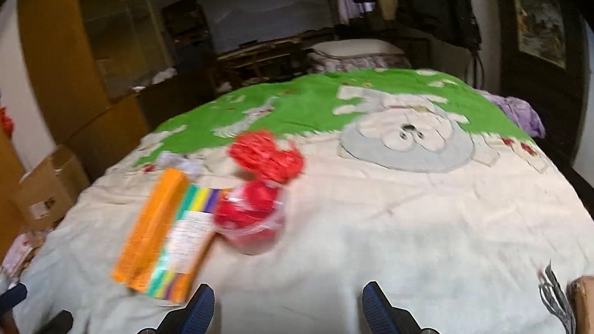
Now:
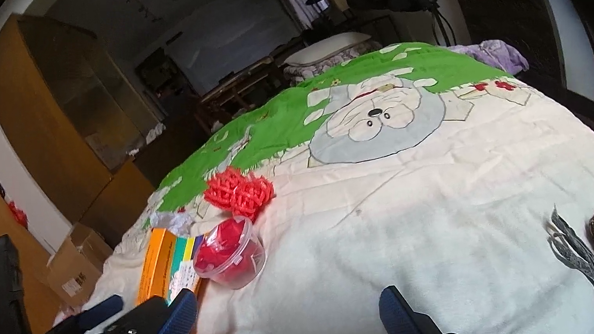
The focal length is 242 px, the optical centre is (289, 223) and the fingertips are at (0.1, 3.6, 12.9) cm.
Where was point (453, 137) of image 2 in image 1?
[476, 176]
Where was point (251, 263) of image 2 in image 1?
[275, 232]
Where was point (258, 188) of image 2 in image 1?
[292, 160]
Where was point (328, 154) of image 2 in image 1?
[360, 150]
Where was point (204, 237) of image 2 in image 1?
[222, 192]
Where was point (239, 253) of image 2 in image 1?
[273, 219]
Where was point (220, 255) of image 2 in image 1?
[246, 215]
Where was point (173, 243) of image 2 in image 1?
[185, 188]
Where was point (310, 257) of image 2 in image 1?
[339, 243]
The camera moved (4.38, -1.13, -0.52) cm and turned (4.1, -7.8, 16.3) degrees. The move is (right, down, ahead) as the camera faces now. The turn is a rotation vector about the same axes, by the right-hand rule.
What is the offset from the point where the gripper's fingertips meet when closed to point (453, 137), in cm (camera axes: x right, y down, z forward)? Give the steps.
Same point in image 1: (476, 176)
Lens distortion: too large to triangulate
Estimated depth ≈ 15.6 cm
Right of the camera ≈ 13.5 cm
Down from the camera ≈ -7.1 cm
Offset = (right, down, depth) − fingertips = (13.5, -7.1, 15.6) − (0.1, 3.6, 12.9) = (13.4, -10.7, 2.7) cm
Is that point where the fingertips would close? no
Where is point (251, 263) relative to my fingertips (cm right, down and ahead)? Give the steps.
Same point in image 1: (275, 232)
Lens distortion: small
With the camera's turn undone = (275, 232) rotated by (-4.1, 7.8, -16.3) degrees = (313, 248)
Parallax in x = 313 − 251 = 62 px
Pixels from centre = 313 − 289 = 24 px
Depth = (focal length × move right − pixels from centre × move ahead) ÷ parallax = (242 × 4.38 − 24 × (-0.52)) ÷ 62 = (1059.96 − (-12.48)) ÷ 62 = 1072.44 ÷ 62 = 17.3 cm
Right of the camera = (x − centre x) × depth ÷ focal length = (251 − 289) × 17.3 ÷ 242 = -2.7 cm
Down from the camera = (y − centre y) × depth ÷ focal length = (263 − 223) × 17.3 ÷ 242 = 2.9 cm
Offset = (right, down, depth) − fingertips = (-2.7, 2.9, 17.3) − (0.1, 3.6, 12.9) = (-2.8, -0.7, 4.4) cm
Is that point where the fingertips would close? no
